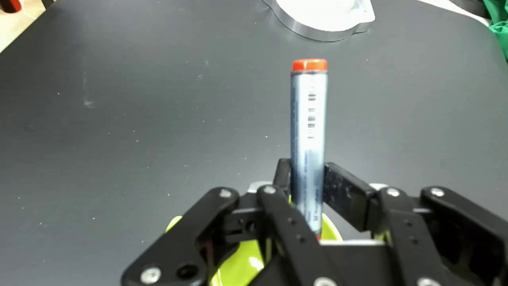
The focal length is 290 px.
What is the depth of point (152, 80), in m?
0.349
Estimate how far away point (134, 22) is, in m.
0.394
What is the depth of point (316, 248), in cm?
8.3
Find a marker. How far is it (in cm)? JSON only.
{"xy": [309, 74], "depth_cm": 14.4}
